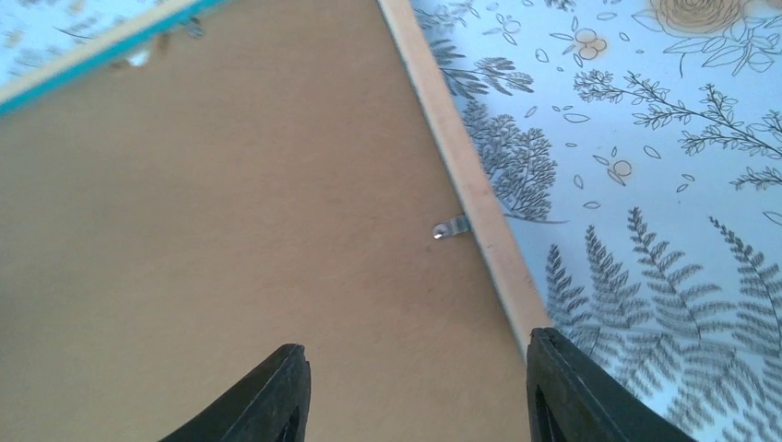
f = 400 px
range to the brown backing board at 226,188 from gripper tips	159mm
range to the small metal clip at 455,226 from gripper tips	92mm
